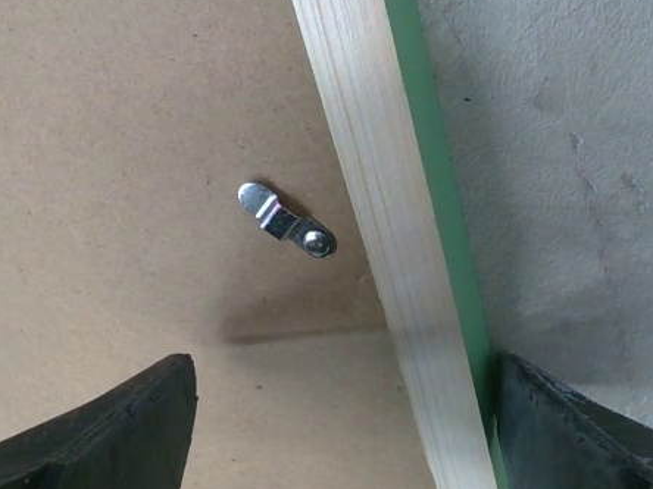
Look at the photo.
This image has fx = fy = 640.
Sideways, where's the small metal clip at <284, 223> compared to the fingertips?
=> Left by 1.2 cm.
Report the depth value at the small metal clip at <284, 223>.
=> 14.8 cm.
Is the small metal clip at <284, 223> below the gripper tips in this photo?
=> No.
